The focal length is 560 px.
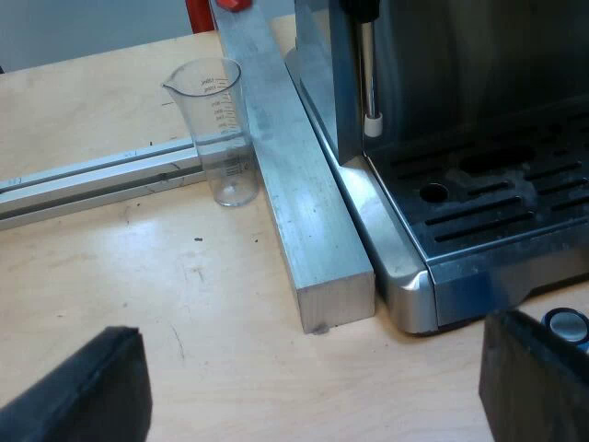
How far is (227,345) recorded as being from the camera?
0.383 metres

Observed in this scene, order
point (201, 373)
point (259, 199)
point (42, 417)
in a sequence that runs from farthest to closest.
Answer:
point (259, 199) → point (201, 373) → point (42, 417)

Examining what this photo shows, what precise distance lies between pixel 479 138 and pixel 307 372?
0.694ft

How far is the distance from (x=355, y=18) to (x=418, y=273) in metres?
0.157

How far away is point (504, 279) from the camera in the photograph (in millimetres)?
347

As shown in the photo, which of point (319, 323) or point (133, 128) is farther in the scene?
point (133, 128)

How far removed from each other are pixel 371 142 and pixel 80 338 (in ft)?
0.831

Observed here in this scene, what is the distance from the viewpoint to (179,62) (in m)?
0.654

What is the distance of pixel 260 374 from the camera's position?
1.199 ft

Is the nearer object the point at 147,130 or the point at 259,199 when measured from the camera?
the point at 259,199

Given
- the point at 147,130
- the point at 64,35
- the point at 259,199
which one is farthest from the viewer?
the point at 64,35

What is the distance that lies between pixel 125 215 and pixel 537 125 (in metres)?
0.340

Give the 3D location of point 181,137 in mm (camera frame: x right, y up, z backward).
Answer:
(-119, 96, -553)

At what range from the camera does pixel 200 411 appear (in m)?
0.353

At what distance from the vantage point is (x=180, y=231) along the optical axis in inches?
18.26

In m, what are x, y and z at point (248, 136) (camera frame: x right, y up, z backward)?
(-0.042, 0.079, -0.446)

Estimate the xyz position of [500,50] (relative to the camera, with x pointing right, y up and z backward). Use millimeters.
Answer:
(137, 127, -388)

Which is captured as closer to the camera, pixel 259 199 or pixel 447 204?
pixel 447 204

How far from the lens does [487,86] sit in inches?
15.98

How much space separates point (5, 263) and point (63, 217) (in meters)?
0.060

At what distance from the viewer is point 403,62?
1.226 ft

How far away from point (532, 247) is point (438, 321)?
0.241 feet

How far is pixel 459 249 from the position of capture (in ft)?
1.134
